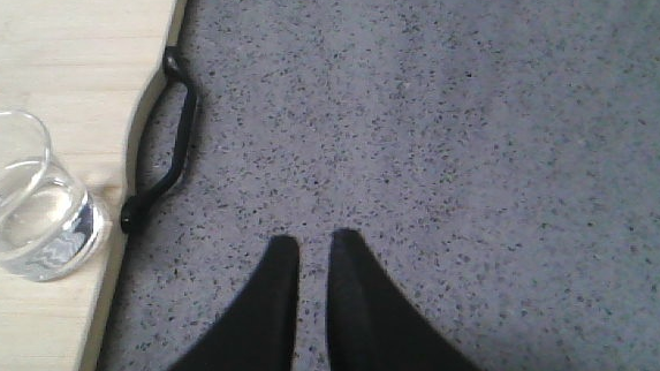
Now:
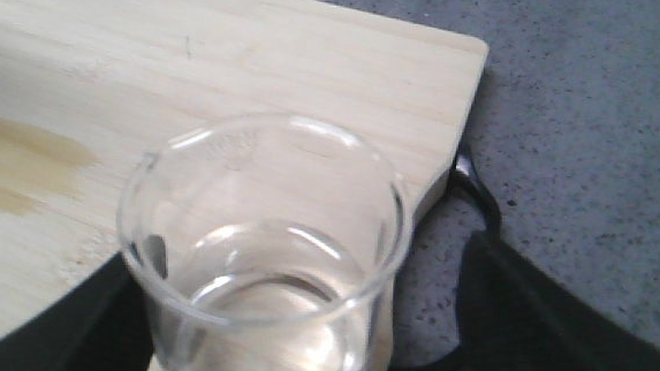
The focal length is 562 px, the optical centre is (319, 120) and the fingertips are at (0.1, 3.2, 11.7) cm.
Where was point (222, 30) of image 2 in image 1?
out of view
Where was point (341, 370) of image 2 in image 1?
[72, 206]
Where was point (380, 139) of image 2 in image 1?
[110, 65]
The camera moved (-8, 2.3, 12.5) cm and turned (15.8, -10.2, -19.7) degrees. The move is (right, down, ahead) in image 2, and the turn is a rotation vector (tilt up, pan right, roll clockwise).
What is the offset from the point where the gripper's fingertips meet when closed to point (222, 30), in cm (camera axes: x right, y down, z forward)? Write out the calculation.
In image 1: out of view, so can't triangulate
Estimated depth ≈ 26.9 cm
Right of the camera = (x - centre x) * depth / focal length = (222 - 319) * 26.9 / 562 = -4.6 cm
Down from the camera = (y - centre y) * depth / focal length = (30 - 120) * 26.9 / 562 = -4.3 cm
From the fingertips = (right, down, depth) - fingertips = (-4.6, -4.3, 26.9) - (0.1, 3.2, 11.7) = (-4.7, -7.5, 15.2) cm
Between the fingers? no
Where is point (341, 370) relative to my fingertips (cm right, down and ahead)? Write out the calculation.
In image 1: (72, 206)
Lens distortion: small
With the camera's turn undone = (72, 206) rotated by (-15.8, 10.2, 19.7) degrees = (131, 287)
Disparity in x = 131 - 341 = -210 px
Pixels from centre = 131 - 319 = -188 px
Depth = (focal length * move right - pixels from centre * move ahead) / disparity = (562 * (-8) - (-188) * 12.5) / (-210) = (-4496 - (-2350)) / (-210) = -2146 / (-210) = 10.2 cm
Right of the camera = (x - centre x) * depth / focal length = (341 - 319) * 10.2 / 562 = 0.4 cm
Down from the camera = (y - centre y) * depth / focal length = (370 - 120) * 10.2 / 562 = 4.5 cm
From the fingertips = (right, down, depth) - fingertips = (0.4, 4.5, 10.2) - (0.1, 3.2, 11.7) = (0.3, 1.3, -1.5) cm
Between the fingers? yes
